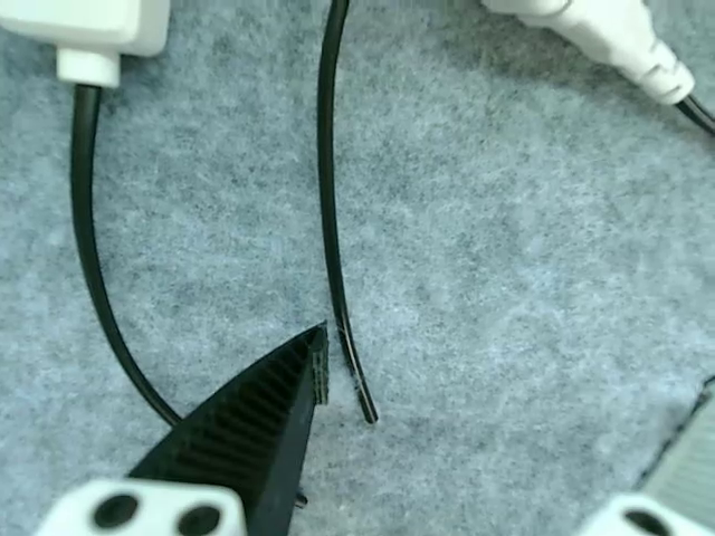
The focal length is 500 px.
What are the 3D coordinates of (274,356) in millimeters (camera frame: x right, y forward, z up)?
(-19, 113, -20)

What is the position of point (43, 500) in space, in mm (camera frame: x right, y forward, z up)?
(-88, 140, -65)

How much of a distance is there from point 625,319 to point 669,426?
0.035 metres

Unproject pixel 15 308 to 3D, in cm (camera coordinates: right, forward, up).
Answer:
(-8.5, 12.6, -1.0)

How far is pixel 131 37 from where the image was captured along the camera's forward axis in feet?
0.309

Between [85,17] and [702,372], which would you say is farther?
[702,372]

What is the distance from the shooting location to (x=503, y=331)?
130 millimetres

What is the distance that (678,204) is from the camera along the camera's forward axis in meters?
0.123

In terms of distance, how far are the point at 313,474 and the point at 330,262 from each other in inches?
2.47

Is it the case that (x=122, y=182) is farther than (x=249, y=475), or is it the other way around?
(x=122, y=182)

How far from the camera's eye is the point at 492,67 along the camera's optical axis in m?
0.115

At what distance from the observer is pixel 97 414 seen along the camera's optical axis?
0.133 meters

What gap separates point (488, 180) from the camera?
121mm

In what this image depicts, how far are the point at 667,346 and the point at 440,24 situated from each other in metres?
0.099

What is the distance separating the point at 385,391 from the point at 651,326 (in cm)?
7.1

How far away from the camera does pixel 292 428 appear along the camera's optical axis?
0.333 ft

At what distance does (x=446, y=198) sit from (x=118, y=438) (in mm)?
106

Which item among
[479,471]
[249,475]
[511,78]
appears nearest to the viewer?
[249,475]

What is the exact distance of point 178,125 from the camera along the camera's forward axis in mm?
115

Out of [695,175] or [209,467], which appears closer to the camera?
[209,467]

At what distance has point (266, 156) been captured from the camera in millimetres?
117

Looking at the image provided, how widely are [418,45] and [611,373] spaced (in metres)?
0.096

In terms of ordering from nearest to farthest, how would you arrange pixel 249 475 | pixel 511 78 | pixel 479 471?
pixel 249 475 → pixel 511 78 → pixel 479 471
